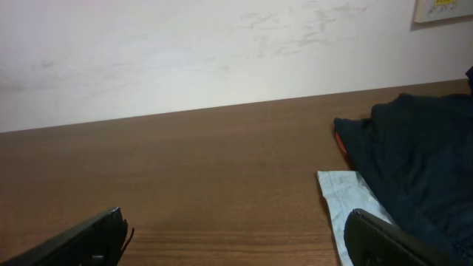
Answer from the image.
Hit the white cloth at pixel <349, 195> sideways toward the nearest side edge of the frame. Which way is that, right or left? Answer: right
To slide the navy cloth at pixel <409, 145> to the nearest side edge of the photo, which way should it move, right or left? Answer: right
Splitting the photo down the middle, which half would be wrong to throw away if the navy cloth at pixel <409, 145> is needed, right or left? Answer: right
